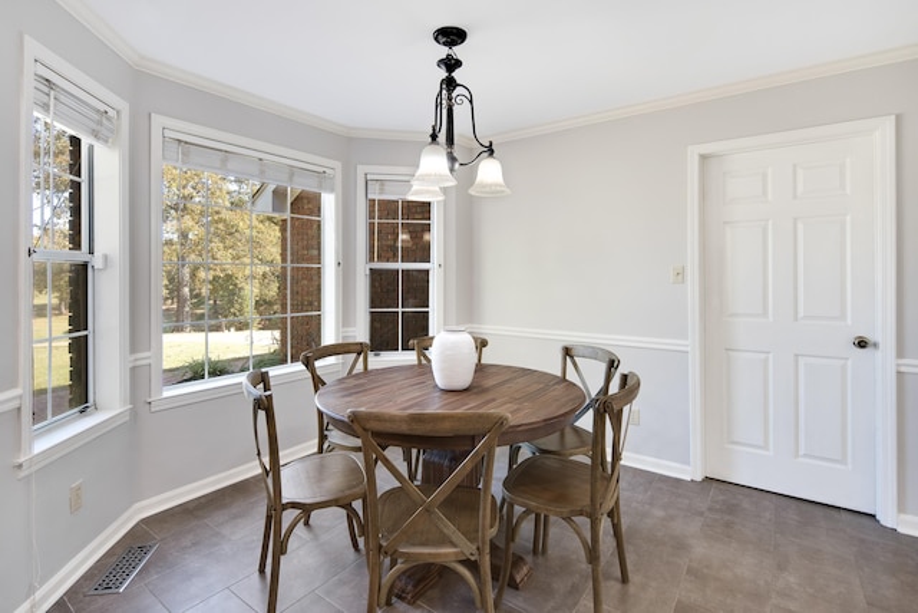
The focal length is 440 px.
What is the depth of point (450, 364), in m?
1.96
